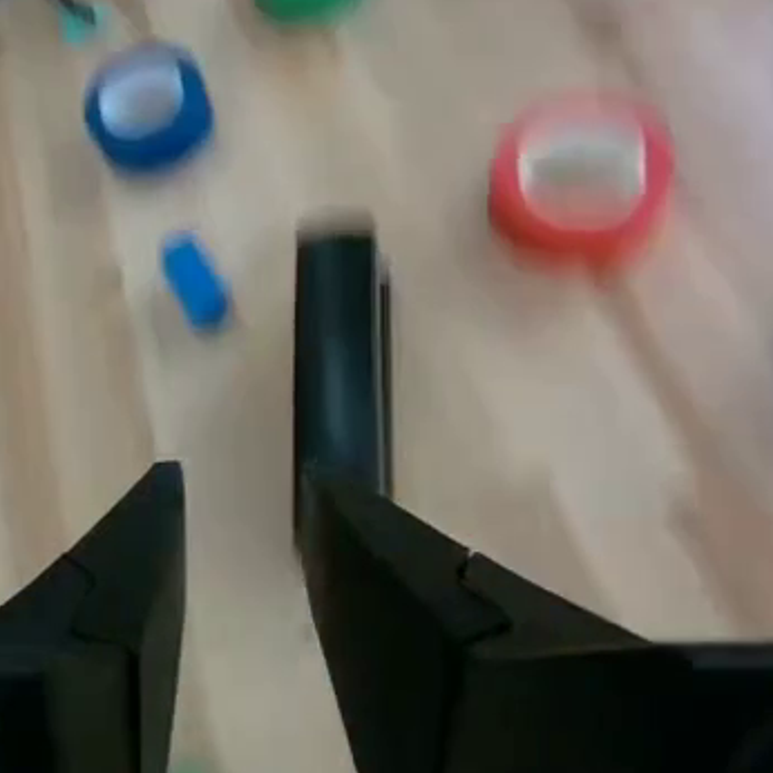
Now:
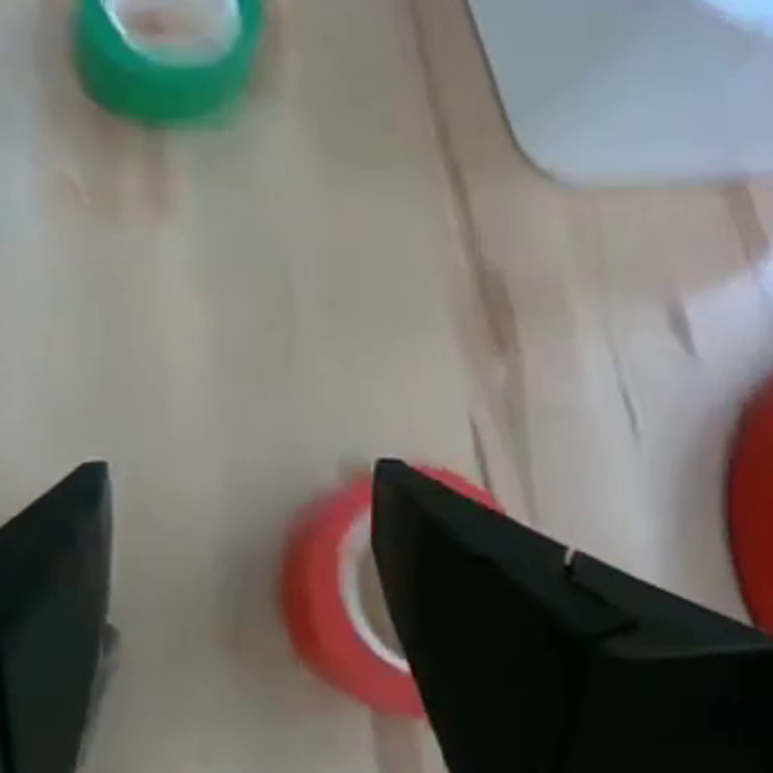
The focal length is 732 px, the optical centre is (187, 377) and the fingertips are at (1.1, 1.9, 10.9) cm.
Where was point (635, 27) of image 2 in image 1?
out of view
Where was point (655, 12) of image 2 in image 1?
out of view
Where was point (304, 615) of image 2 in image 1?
[511, 223]
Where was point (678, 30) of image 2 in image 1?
out of view
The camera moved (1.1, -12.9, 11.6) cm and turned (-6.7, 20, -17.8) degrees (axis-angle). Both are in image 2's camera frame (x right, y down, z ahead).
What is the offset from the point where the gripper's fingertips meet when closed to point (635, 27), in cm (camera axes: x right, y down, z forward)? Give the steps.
Same point in image 1: out of view, so can't triangulate
Estimated depth ~ 21.4 cm
Right of the camera ~ 13.3 cm
Down from the camera ~ -10.4 cm
From the fingertips = (right, down, depth) - fingertips = (13.3, -10.4, 21.4) - (1.1, 1.9, 10.9) = (12.2, -12.3, 10.5) cm
If I closed now, would that point be between the fingertips? no
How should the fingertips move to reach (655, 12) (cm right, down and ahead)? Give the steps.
Same point in image 1: out of view, so can't triangulate
Estimated depth ~ 20.6 cm
Right of the camera ~ 13.4 cm
Down from the camera ~ -10.4 cm
From the fingertips = (right, down, depth) - fingertips = (13.4, -10.4, 20.6) - (1.1, 1.9, 10.9) = (12.3, -12.3, 9.7) cm
If I closed now, would that point be between the fingertips? no
